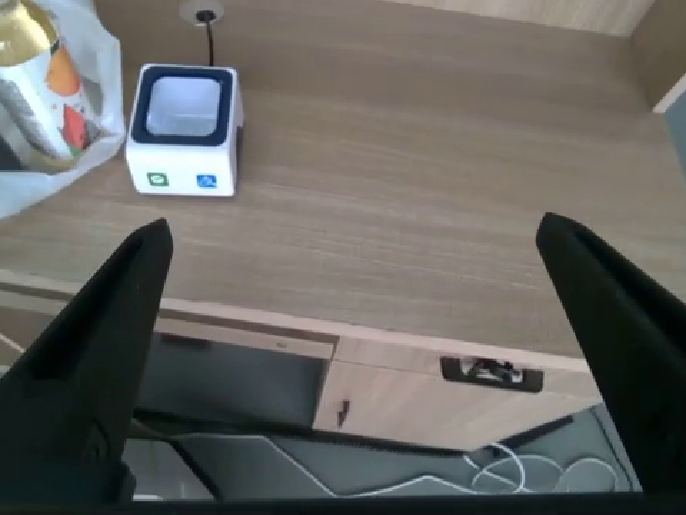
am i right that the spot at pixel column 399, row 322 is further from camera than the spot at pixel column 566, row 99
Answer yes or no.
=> No
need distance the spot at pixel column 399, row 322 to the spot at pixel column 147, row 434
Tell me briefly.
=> Roughly 79.7 centimetres.
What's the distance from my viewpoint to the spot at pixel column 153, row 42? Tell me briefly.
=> It's 53.6 centimetres away.
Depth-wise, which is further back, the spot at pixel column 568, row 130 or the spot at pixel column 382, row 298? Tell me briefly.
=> The spot at pixel column 568, row 130 is further away.
